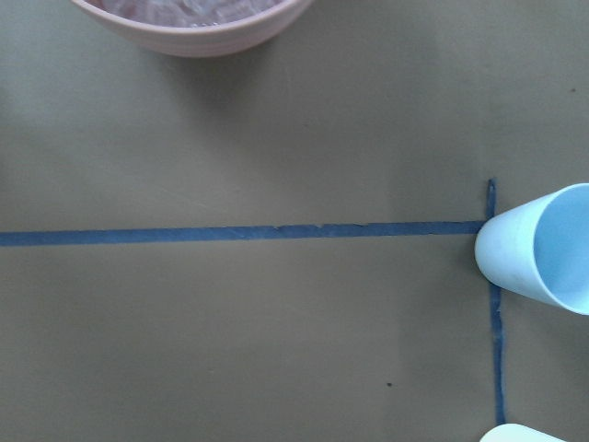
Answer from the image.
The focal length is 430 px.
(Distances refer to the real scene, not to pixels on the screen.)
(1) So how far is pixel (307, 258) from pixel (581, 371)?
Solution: 8.1 in
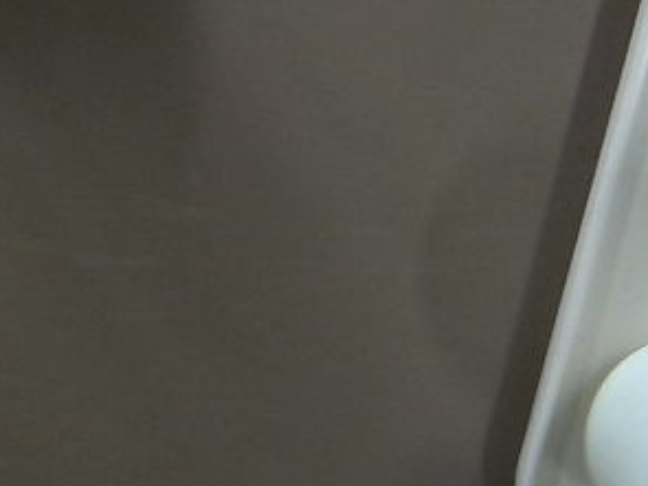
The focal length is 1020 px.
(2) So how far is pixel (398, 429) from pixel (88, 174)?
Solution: 4.3 in
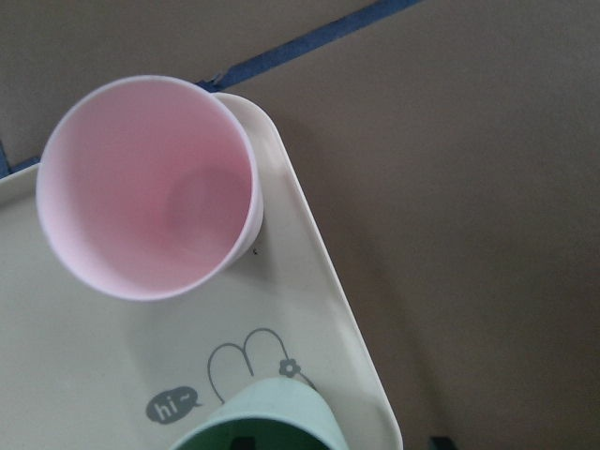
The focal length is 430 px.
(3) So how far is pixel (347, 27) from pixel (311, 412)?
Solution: 7.7 in
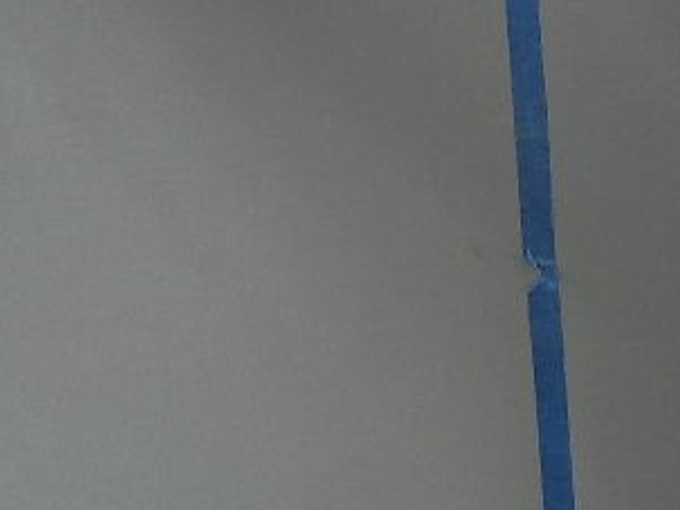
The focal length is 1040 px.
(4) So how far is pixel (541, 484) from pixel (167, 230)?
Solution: 5.6 in
